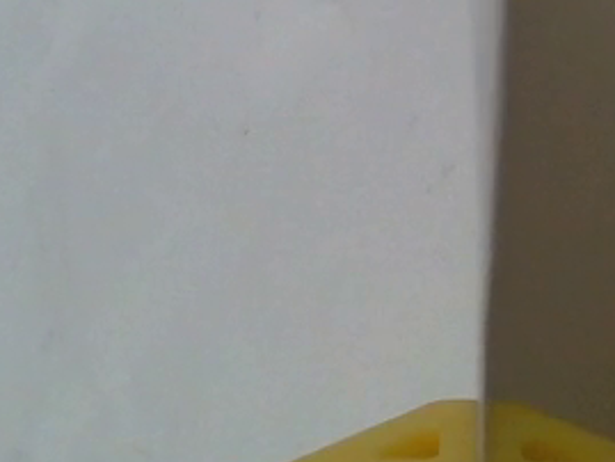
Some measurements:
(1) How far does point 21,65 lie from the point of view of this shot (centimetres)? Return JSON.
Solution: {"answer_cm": 18.7}
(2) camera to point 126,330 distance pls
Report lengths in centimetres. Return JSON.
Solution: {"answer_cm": 16.3}
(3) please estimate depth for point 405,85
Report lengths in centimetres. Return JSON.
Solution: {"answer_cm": 12.3}
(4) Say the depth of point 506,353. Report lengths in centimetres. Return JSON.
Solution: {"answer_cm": 11.3}
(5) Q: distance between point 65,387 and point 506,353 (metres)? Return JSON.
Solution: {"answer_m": 0.092}
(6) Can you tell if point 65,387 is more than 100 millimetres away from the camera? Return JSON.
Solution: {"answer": true}
